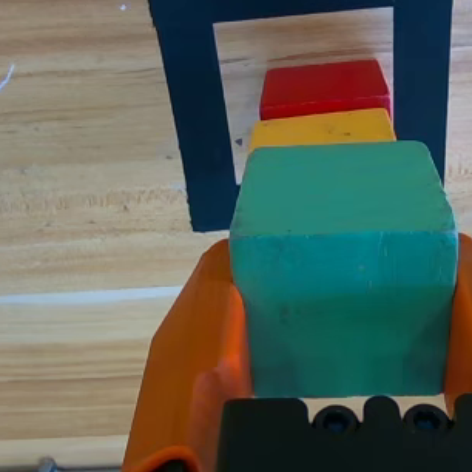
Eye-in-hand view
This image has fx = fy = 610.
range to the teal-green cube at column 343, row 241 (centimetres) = 11.2
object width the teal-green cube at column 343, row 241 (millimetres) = 42
